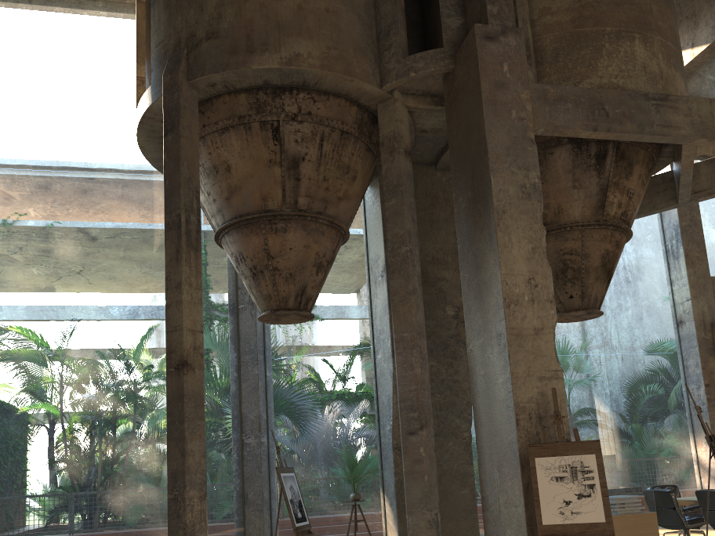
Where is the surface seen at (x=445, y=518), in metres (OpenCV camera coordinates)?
(1.39, 3.93, 10.47)

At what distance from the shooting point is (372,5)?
9.81 metres

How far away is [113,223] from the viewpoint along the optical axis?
46.1 metres

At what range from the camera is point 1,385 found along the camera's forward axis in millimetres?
39140

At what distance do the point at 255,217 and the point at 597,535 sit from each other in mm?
5846

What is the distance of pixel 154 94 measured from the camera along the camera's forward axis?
9408mm

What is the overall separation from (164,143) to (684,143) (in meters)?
7.17

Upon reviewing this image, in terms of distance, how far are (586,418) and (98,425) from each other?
116 ft

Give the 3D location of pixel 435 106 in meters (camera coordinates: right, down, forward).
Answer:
(1.08, -2.21, 9.91)

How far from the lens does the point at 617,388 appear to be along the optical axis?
53039mm

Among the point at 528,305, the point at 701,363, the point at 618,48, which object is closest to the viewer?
the point at 528,305

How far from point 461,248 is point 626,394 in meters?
49.4

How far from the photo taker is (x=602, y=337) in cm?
5436

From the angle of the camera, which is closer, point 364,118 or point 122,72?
point 364,118

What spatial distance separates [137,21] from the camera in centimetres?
1060

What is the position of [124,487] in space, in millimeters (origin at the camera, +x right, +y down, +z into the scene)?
(-13344, 12518, 38083)

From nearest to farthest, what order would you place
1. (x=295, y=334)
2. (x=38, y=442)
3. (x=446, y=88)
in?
(x=446, y=88), (x=38, y=442), (x=295, y=334)

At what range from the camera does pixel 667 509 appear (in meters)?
9.55

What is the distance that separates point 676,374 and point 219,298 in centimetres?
3849

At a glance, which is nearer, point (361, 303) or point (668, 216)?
point (668, 216)

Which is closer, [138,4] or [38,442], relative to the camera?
[138,4]

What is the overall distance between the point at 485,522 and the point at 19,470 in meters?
38.1

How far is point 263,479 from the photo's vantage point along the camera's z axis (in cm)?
1156
